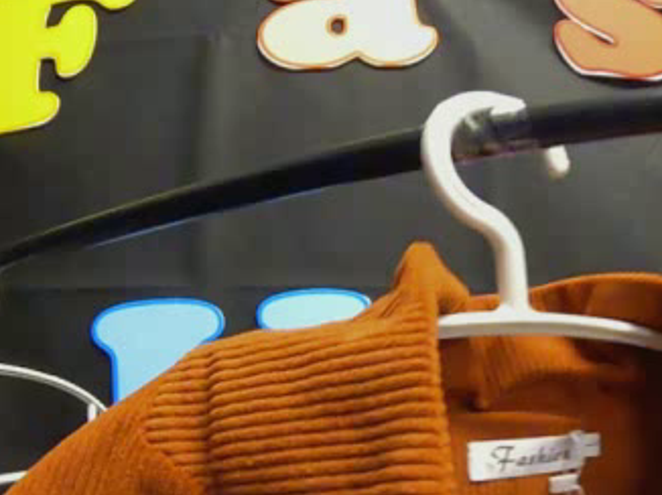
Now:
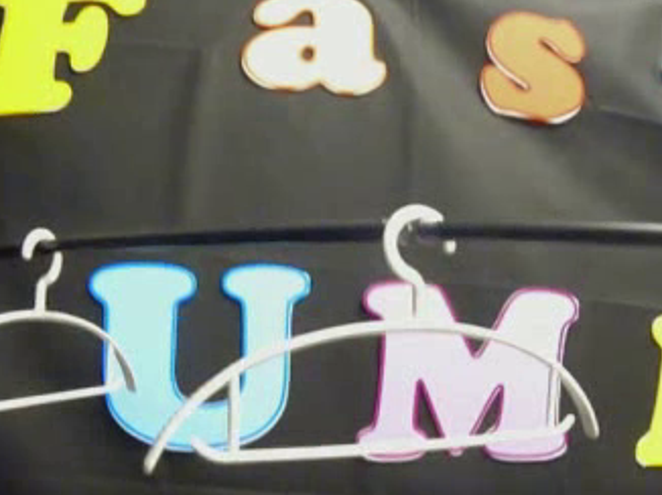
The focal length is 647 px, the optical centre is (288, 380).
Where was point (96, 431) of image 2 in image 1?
out of view
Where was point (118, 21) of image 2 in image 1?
[108, 16]
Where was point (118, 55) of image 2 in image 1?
[111, 54]
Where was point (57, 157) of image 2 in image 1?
[49, 177]
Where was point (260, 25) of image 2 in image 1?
[276, 0]
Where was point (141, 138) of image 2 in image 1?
[145, 145]
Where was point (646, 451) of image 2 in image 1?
out of view
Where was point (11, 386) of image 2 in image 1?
[10, 458]
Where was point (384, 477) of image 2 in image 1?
out of view
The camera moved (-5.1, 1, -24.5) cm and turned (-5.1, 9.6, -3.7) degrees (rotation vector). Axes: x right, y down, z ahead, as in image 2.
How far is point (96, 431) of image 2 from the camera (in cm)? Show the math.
Same point in image 1: out of view, so can't triangulate
Depth by eye ≈ 95.9 cm
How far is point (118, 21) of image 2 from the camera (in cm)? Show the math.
Same point in image 1: (108, 16)
Lens distortion: too large to triangulate
Depth by eye ≈ 92.7 cm
